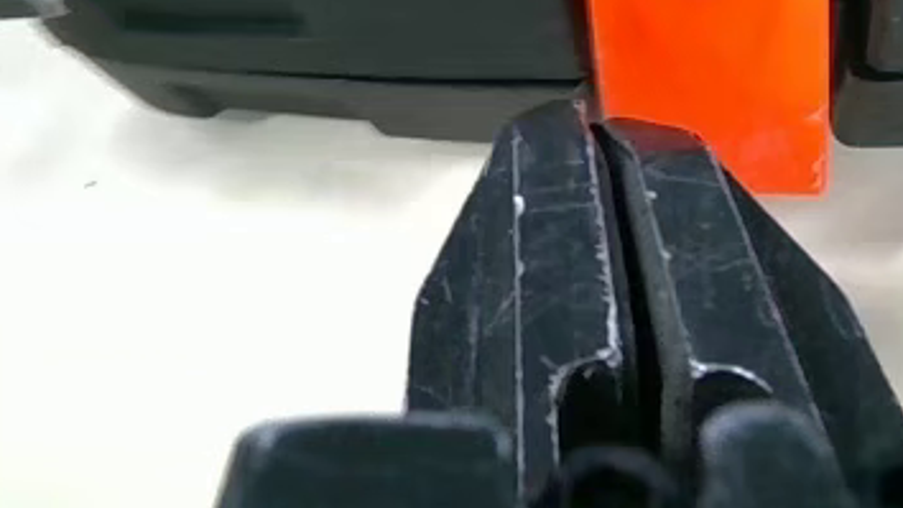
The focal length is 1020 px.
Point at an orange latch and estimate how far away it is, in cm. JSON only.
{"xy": [712, 42], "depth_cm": 12.3}
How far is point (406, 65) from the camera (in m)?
0.15
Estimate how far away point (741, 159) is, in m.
0.13
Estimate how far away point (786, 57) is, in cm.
12.3
